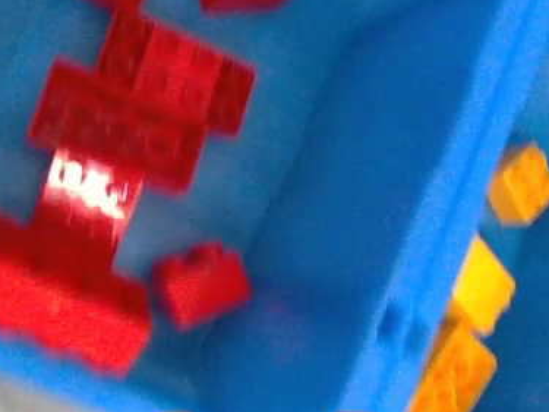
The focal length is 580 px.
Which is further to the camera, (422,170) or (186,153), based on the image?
(186,153)

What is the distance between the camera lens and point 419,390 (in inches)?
10.84

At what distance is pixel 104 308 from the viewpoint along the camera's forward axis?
176 mm

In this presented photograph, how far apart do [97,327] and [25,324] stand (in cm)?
2.1

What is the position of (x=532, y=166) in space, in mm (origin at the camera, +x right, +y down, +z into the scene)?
(141, -21, 319)

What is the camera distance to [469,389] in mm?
287

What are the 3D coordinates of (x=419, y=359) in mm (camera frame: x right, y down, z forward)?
(43, 45, 168)

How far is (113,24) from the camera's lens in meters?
0.227

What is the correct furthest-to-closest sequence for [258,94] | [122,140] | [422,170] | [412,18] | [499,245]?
[499,245] > [258,94] > [412,18] > [122,140] > [422,170]

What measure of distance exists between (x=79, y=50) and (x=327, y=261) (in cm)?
13.4

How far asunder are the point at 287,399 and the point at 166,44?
0.145 m

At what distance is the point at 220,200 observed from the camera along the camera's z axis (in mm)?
259

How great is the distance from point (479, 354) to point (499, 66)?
159 mm

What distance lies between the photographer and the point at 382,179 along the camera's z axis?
0.198m

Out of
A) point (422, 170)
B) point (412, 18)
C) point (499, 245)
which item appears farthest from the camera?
point (499, 245)

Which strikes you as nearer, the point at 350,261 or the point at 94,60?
the point at 350,261

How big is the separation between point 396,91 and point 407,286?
0.086 metres

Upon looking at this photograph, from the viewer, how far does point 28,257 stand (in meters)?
0.175

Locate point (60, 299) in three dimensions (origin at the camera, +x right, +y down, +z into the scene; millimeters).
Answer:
(-65, 28, 171)

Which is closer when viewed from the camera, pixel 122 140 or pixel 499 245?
pixel 122 140

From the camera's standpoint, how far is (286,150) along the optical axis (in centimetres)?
27.5

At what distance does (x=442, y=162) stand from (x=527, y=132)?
0.547 ft

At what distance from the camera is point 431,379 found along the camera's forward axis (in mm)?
280
